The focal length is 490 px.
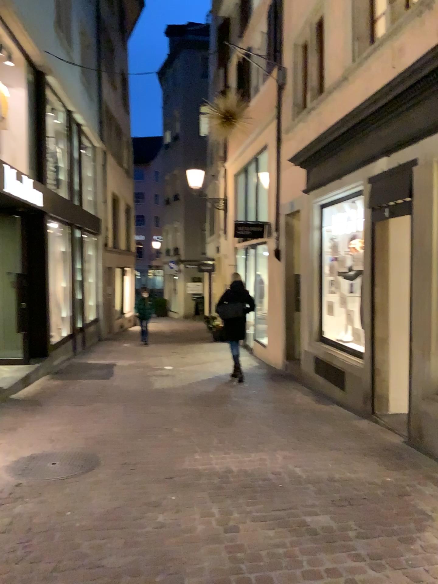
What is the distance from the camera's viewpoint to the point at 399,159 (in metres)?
4.36

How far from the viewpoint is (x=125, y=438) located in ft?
15.0

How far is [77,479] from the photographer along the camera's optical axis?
3.59 metres

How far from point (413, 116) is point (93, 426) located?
4.17m

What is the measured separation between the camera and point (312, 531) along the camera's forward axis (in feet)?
9.10

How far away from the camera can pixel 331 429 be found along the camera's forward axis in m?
4.72

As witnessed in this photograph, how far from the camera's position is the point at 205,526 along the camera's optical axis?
9.39 ft

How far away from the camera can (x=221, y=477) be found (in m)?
3.62

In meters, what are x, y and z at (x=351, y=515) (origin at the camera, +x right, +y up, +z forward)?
(0.81, -1.40, 2.95)

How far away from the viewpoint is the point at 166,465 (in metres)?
3.88

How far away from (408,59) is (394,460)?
3287 millimetres

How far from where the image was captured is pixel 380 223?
4691 millimetres

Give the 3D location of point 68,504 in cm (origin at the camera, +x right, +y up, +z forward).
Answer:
(-98, -143, 317)

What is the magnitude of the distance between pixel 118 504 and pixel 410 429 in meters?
2.53

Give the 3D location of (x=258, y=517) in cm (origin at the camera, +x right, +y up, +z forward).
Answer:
(24, -142, 296)
